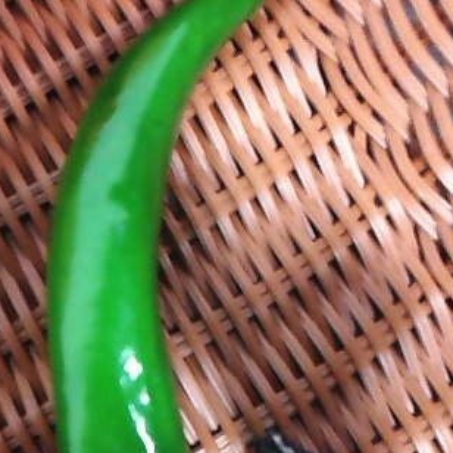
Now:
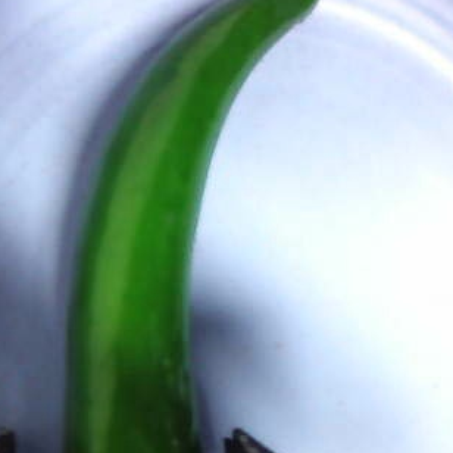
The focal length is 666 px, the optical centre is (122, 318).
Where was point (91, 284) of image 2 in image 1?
moved
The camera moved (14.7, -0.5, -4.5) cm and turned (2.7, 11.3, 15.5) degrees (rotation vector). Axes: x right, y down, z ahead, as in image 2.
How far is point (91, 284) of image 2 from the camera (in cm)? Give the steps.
Same point in image 1: it moved, so can't triangulate
Depth ≈ 12.0 cm
